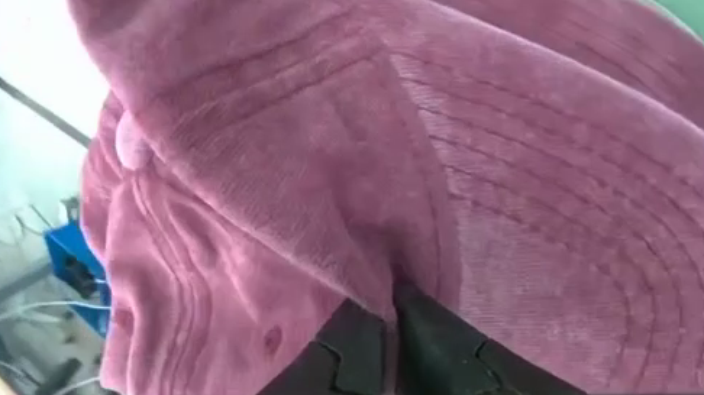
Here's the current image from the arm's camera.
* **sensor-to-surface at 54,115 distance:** 2.03 metres
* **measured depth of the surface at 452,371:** 0.07 metres
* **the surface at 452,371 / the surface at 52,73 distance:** 2.27 metres
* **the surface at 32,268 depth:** 2.43 metres
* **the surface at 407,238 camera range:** 0.11 metres
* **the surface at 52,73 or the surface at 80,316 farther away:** The surface at 80,316
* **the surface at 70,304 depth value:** 2.31 metres
